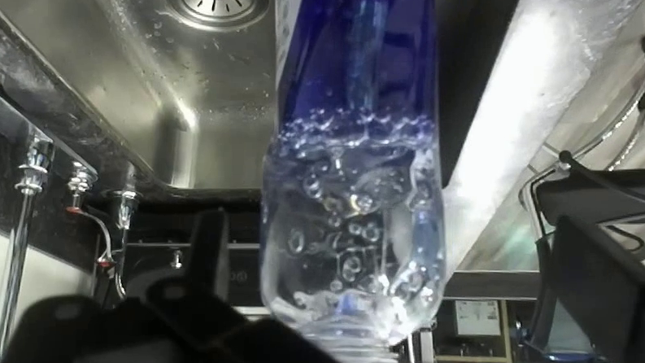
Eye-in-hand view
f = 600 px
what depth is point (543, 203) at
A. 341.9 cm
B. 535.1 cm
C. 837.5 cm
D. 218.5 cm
D
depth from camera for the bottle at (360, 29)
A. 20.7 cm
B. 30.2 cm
A
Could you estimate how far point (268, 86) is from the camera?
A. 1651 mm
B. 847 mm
B
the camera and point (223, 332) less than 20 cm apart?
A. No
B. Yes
B
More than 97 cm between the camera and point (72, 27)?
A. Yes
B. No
B
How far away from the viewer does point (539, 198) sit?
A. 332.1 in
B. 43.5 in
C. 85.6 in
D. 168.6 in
C
